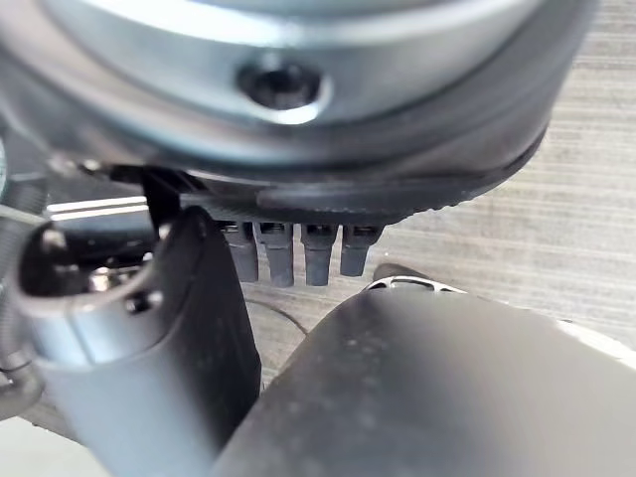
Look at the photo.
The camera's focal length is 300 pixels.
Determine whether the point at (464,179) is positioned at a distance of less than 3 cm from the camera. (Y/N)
N

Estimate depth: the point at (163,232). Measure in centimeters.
6.0 cm, roughly.

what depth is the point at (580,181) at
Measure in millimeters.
Approximately 524 mm.

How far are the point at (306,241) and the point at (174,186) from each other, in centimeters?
It comes to 7.4 cm.

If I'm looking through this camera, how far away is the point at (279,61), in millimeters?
Close to 44 mm.

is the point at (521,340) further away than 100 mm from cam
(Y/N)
N

